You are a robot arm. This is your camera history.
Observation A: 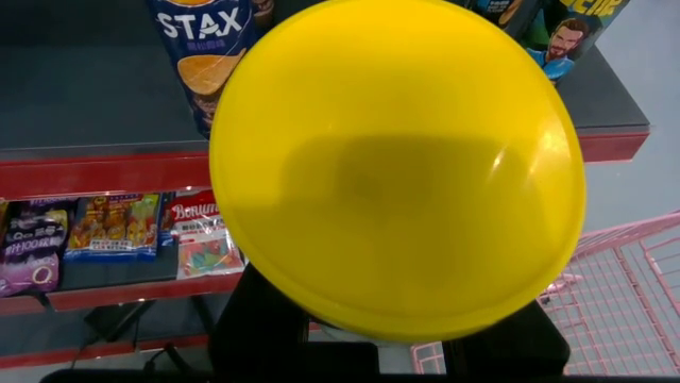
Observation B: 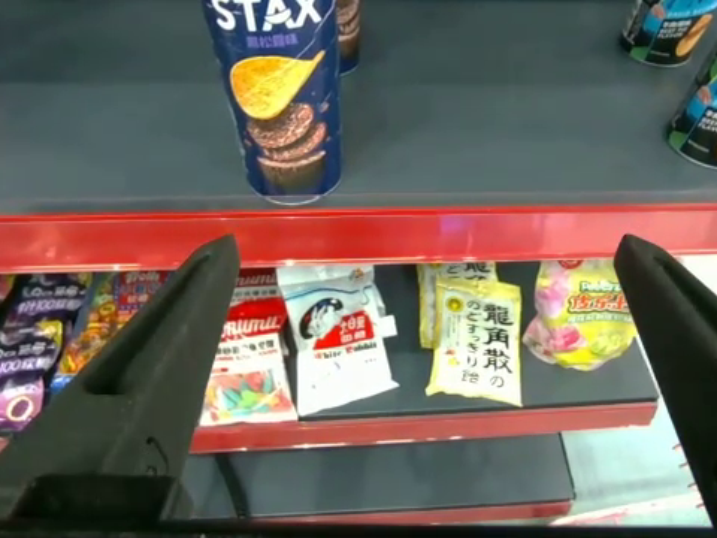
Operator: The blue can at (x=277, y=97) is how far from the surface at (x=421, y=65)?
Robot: Approximately 227 millimetres.
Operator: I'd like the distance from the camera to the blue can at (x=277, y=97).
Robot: Approximately 269 millimetres.
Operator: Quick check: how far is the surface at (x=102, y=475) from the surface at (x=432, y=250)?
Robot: Approximately 302 millimetres.
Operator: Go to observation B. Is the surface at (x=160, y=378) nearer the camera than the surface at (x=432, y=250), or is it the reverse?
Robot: The surface at (x=160, y=378).
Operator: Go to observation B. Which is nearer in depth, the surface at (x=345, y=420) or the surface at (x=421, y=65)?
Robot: The surface at (x=421, y=65).
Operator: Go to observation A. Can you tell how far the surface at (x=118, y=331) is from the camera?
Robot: Approximately 976 millimetres.
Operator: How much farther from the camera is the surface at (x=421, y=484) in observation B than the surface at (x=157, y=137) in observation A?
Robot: 666 millimetres.
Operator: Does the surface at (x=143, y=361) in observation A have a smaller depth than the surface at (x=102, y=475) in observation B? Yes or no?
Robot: No.
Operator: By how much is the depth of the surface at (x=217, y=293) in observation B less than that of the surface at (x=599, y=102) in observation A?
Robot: 316 millimetres.
